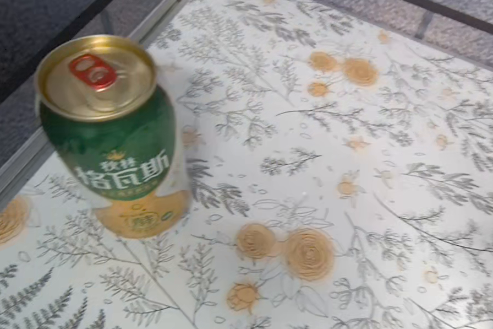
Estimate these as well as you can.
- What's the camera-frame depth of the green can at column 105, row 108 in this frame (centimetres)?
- 17.3 centimetres
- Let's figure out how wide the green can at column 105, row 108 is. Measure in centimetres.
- 5.8 centimetres
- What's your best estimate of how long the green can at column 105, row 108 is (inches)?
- 4.6 inches
